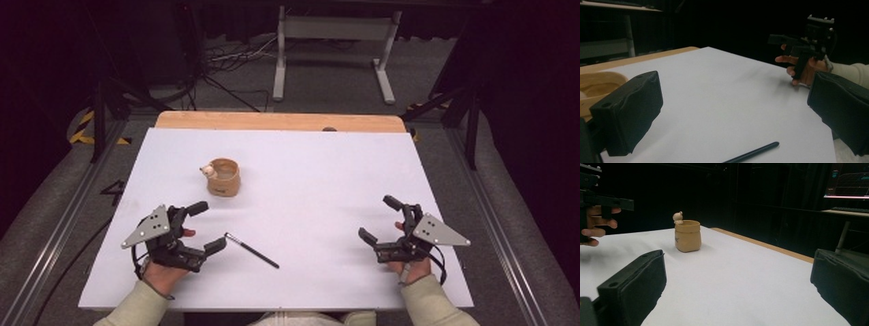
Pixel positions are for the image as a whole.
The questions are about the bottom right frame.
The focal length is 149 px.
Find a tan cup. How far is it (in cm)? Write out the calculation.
Pixel: (688, 235)
Edges: (675, 232), (700, 230)
Apparent size = sqrt((700 - 675)^2 + (232 - 230)^2) = 25 px
True size ≈ 6.8 cm
Distance = focal length * true size / apparent size = 149 * 6.8 / 25 = 40.5 cm
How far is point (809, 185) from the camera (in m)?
1.528
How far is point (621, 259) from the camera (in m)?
0.348
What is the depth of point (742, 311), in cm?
21.6
